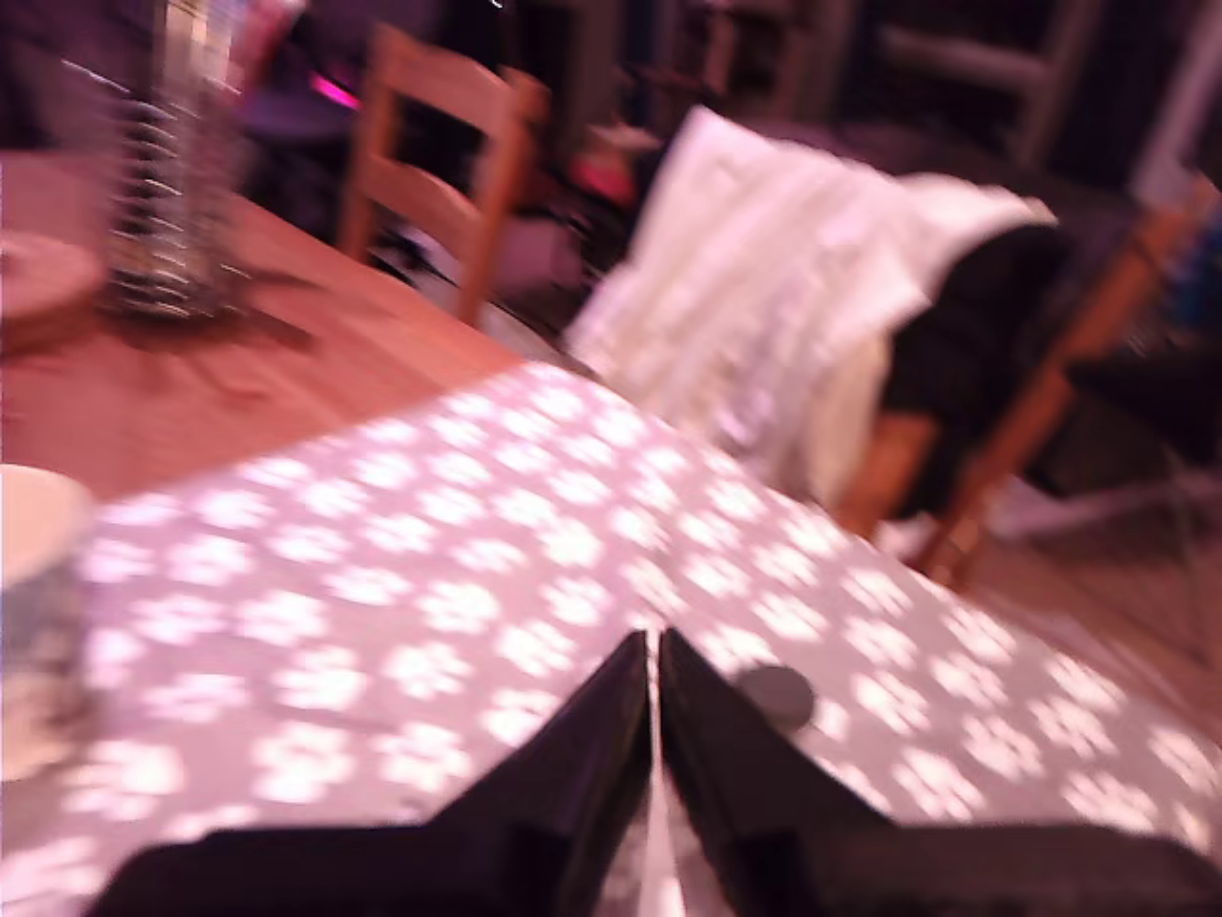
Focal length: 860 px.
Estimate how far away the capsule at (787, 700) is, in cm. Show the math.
Real size: about 2.9 cm
Edge pixels: (754, 667), (808, 721)
Size in pixels = sqrt((808 - 754)^2 + (721 - 667)^2) = 76 px
Depth = focal length * real size / size in pixels = 860 * 2.9 / 76 = 32.8 cm
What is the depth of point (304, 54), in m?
2.469
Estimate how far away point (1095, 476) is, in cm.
216.4
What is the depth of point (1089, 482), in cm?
217.2
